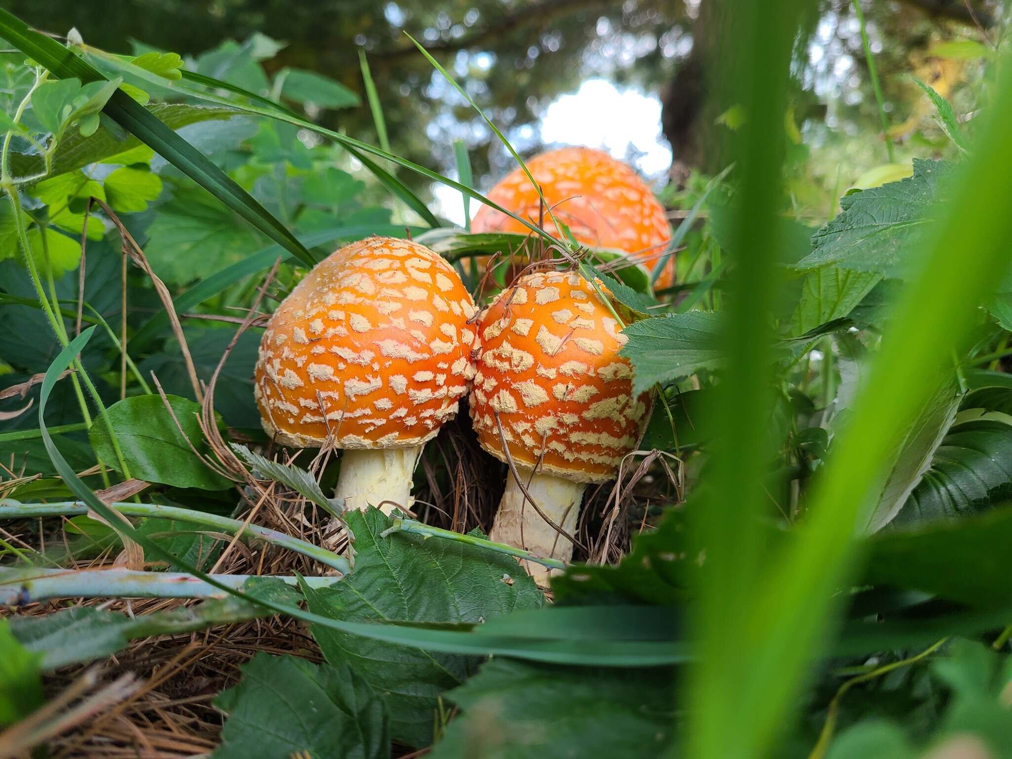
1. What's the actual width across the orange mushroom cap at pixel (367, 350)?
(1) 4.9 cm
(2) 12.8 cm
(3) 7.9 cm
(3) 7.9 cm
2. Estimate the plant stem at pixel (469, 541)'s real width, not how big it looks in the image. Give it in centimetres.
0.3 cm
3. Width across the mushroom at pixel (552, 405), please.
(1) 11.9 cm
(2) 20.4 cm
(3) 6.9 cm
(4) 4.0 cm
(3) 6.9 cm
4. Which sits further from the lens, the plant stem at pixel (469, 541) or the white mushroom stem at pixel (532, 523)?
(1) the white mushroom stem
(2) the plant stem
(1) the white mushroom stem
